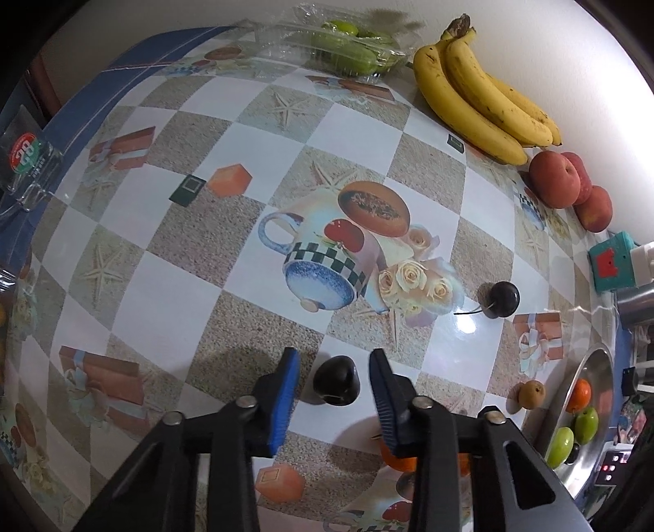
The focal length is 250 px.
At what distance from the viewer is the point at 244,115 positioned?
0.166 meters

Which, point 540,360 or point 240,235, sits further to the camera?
point 540,360

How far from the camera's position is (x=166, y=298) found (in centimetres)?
13.2

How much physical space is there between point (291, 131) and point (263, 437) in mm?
199

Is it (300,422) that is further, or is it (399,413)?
(300,422)

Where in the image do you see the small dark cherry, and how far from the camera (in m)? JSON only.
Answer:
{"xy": [337, 380], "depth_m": 0.119}

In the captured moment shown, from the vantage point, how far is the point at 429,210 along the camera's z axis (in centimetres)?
17.4

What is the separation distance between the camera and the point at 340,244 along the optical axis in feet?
0.517

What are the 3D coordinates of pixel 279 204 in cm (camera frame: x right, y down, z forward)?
(-3.4, -5.6, 15.7)

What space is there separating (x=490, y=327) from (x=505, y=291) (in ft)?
0.100

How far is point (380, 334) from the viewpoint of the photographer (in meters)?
0.150

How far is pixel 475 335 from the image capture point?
161mm

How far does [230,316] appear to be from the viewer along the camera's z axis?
0.452 ft

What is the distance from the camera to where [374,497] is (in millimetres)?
125

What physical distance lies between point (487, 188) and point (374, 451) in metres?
0.240

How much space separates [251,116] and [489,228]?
223mm

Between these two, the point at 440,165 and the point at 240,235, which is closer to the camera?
the point at 240,235

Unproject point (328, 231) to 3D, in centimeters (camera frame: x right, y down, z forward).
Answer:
(-0.2, -3.6, 15.8)
